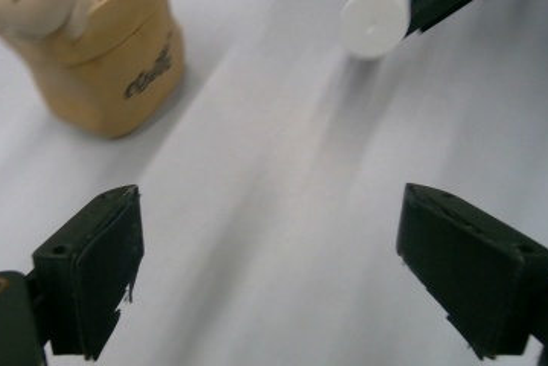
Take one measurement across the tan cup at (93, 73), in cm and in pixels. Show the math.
True size: about 7.6 cm
Endpoints: (41, 93), (182, 42)
Size in the image = sqrt((182 - 41)^2 + (93 - 42)^2) = 150 px
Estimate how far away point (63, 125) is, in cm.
19.6
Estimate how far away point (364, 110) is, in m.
0.194
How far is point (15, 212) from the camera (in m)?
0.179
